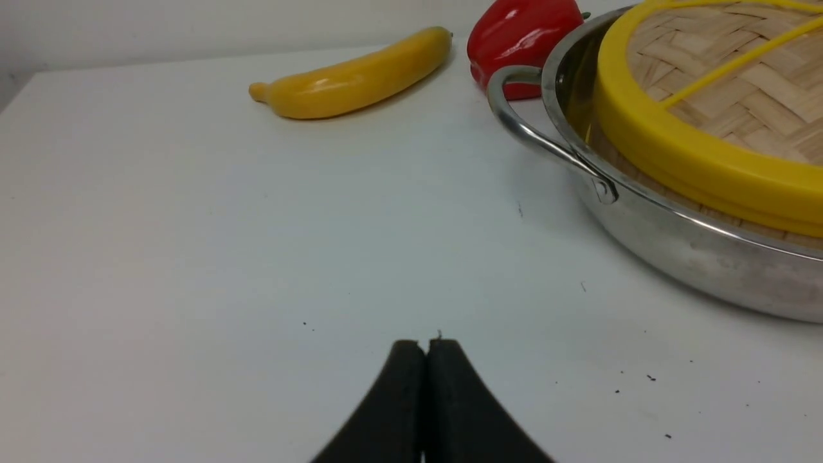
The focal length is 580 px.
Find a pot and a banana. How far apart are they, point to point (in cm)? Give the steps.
Pot: pixel (747, 267), depth: about 24.4 cm
Banana: pixel (326, 92), depth: about 45.2 cm
Gap across the image: about 24.2 cm
Depth gap = 45.2 - 24.4 = 20.8 cm
Total distance = sqrt(gap across the image^2 + depth gap^2) = sqrt(24.2^2 + 20.8^2) = 31.9 cm
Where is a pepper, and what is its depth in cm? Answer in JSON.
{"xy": [521, 27], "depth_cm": 43.2}
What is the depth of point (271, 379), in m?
0.277
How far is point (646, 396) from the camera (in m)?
0.258
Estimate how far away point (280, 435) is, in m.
0.254
